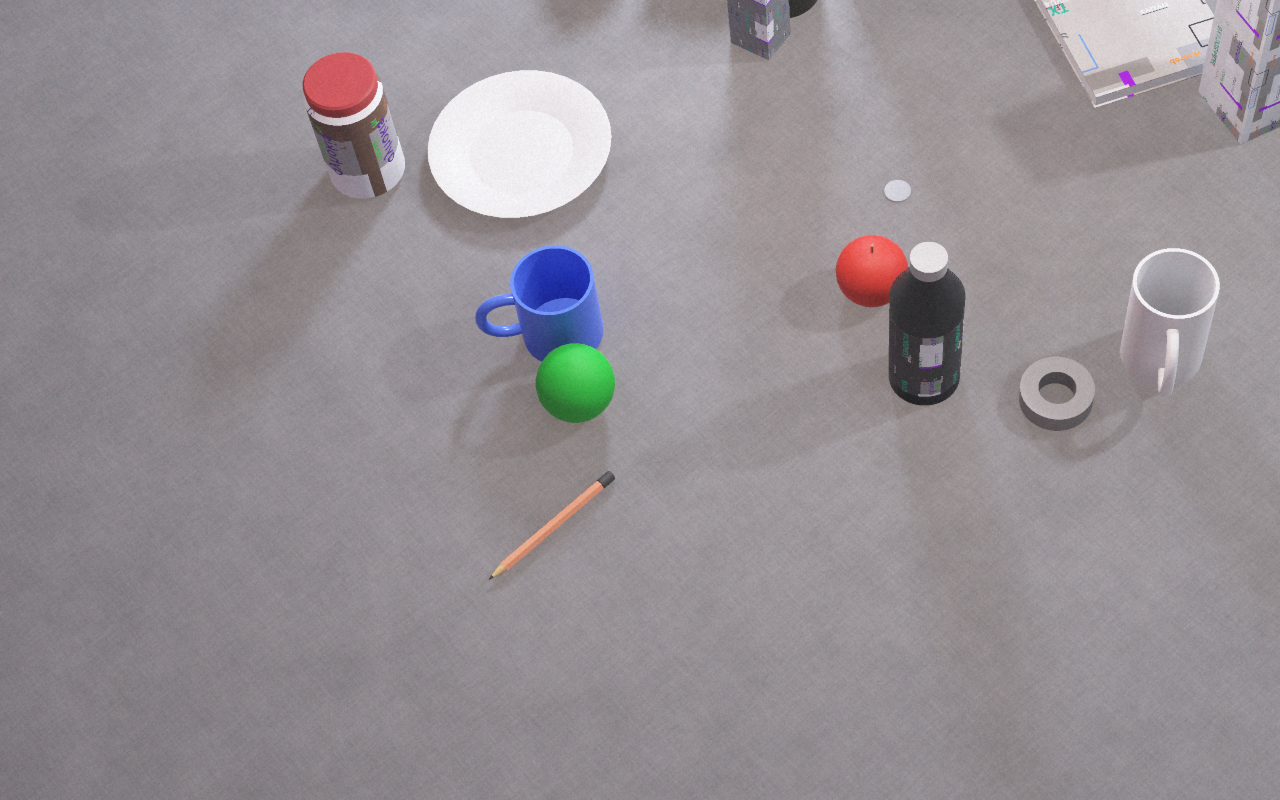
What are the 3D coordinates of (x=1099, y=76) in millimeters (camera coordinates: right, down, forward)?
(425, -299, 2006)

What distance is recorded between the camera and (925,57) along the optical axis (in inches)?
80.99

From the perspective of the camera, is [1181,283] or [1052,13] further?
[1052,13]

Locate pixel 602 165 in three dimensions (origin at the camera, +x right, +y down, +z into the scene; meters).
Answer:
(-0.035, -0.217, 2.003)

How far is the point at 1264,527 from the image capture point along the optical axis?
1.77m

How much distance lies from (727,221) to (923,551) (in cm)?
37.8

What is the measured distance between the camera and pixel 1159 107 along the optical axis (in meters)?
2.00

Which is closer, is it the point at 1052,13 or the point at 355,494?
the point at 355,494

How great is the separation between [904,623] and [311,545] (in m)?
0.51

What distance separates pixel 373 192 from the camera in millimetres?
2017

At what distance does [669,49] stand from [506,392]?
1.333 feet

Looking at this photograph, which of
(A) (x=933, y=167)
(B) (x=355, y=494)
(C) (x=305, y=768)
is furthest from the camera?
(A) (x=933, y=167)

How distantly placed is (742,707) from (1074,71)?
0.71 meters

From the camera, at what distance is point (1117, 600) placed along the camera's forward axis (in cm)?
175.1

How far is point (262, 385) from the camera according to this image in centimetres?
193.3

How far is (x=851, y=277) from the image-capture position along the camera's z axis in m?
1.88

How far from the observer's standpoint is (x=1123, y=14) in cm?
204.1
